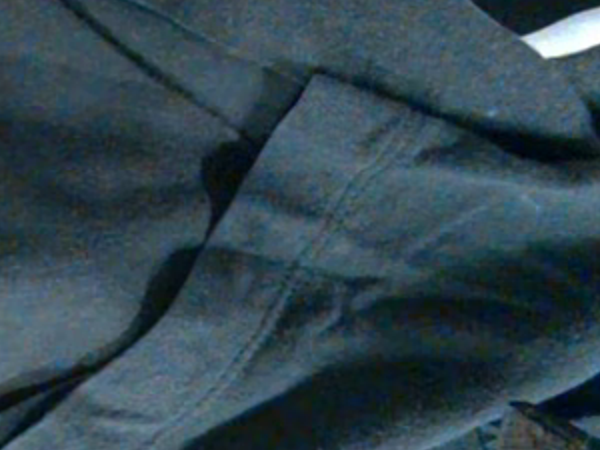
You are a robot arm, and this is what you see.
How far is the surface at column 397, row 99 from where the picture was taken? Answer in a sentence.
I'd say 0.134 metres.
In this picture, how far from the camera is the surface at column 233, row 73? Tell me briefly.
Estimated at 0.135 metres.
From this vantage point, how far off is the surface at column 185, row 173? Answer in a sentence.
I'd estimate 0.143 metres.
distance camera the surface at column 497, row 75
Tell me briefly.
Roughly 0.132 metres from the viewpoint.
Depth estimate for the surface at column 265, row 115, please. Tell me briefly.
Looks like 0.142 metres.
